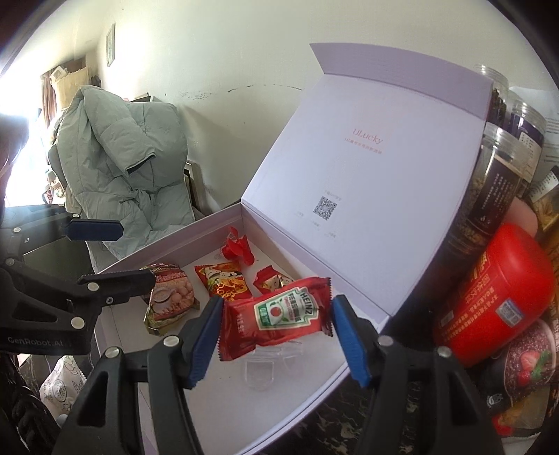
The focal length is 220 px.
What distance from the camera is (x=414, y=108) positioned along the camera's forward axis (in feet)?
0.524

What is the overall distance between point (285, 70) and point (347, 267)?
1.348ft

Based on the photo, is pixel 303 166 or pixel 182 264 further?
pixel 182 264

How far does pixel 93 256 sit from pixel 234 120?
2.095 ft

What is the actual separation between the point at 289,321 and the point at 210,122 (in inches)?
25.85

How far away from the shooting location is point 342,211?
0.196 meters

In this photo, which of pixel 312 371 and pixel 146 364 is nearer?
pixel 146 364

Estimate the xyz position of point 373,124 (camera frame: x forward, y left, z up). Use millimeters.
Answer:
(186, -102, 125)

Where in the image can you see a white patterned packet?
[59, 382]

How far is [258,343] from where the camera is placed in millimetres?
103

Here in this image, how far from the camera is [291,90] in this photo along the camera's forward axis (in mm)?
363

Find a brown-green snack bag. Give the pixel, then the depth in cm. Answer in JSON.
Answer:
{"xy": [169, 298], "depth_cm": 18.2}

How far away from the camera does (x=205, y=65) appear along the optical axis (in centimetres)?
44.8

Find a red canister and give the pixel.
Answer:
(496, 298)

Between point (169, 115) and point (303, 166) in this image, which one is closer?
point (303, 166)

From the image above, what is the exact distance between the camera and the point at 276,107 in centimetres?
40.9

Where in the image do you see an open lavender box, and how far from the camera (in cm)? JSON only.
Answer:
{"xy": [168, 245], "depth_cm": 23.1}

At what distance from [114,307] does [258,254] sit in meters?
0.209

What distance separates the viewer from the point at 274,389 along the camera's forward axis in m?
0.161

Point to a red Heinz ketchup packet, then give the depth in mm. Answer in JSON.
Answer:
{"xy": [280, 315], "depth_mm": 109}

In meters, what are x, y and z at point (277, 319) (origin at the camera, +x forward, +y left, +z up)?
(0.108, 0.000, -0.040)

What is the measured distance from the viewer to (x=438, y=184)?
14.6cm
